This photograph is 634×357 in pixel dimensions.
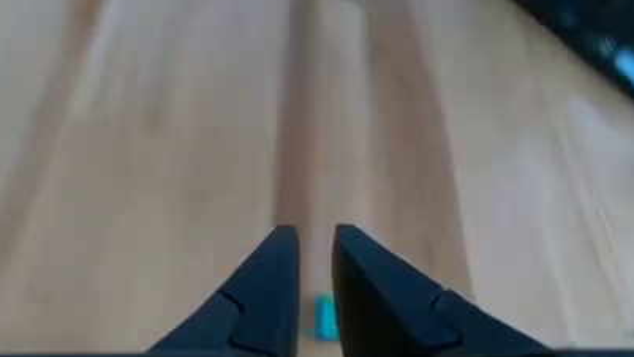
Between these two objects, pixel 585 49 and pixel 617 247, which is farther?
pixel 585 49

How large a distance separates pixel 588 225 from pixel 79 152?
236mm

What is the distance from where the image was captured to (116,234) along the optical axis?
18.0 cm

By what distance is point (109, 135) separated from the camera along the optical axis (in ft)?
0.648

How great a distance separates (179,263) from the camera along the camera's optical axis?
0.599ft

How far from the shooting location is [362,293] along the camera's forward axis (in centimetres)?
8.6

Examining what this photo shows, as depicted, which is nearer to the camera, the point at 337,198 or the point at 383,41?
the point at 337,198

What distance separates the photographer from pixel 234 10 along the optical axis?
25.5 cm

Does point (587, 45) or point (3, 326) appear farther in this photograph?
point (587, 45)

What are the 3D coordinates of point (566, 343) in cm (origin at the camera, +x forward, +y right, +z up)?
(22.2, 10.2, -6.8)

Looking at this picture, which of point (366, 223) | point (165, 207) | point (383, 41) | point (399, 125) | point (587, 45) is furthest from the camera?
point (587, 45)

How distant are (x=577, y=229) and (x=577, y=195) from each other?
0.021 m

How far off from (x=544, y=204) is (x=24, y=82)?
0.241m

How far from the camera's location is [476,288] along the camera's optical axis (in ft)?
0.725

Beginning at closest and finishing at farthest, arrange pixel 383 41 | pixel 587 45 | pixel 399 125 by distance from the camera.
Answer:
pixel 399 125, pixel 383 41, pixel 587 45

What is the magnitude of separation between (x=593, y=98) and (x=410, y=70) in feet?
0.400

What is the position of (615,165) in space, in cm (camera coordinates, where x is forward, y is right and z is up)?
(29.2, 16.2, 0.8)

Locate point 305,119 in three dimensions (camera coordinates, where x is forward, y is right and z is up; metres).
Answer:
(0.235, -0.006, 0.027)

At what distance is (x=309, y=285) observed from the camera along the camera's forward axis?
19.6 centimetres

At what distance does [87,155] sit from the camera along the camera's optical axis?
7.49 inches

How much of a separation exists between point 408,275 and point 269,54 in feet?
0.609

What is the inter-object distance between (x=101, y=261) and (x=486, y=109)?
0.676 feet

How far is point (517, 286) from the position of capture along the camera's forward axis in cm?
22.9
